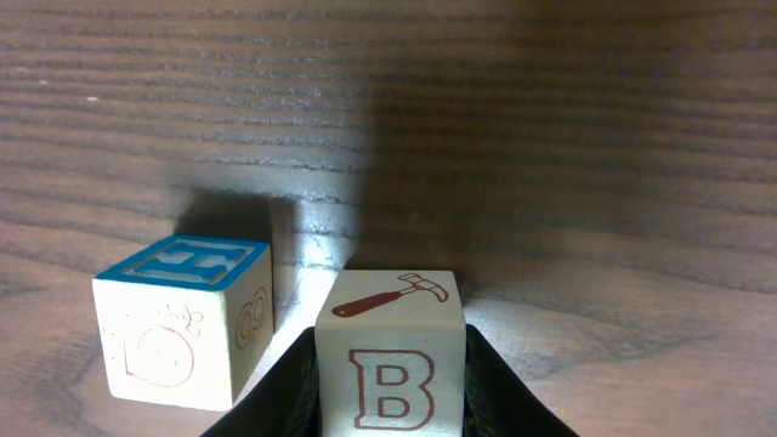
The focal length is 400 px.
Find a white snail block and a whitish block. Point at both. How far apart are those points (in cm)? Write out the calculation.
White snail block: pixel (185, 296), depth ≈ 8.3 cm
Whitish block: pixel (390, 323), depth ≈ 8.1 cm
Difference in the image plane ≈ 4.4 cm
Depth difference = 8.3 - 8.1 = 0.2 cm
Distance = sqrt(difference in the image plane^2 + depth difference^2) = sqrt(4.4^2 + 0.2^2) = 4.4 cm
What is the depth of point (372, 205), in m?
0.10
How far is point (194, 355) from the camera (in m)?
0.09
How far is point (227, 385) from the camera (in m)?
0.09
